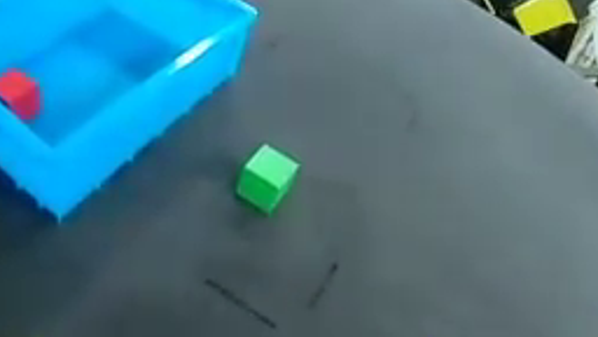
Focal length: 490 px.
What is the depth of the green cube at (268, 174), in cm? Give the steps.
Actual size: about 4.1 cm
Endpoints: (250, 204), (281, 154)
Apparent size = sqrt((281 - 250)^2 + (204 - 154)^2) = 59 px
Depth = focal length * actual size / apparent size = 490 * 4.1 / 59 = 34.1 cm
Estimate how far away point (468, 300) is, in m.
0.337
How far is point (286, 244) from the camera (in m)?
0.337
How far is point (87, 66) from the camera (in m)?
0.405
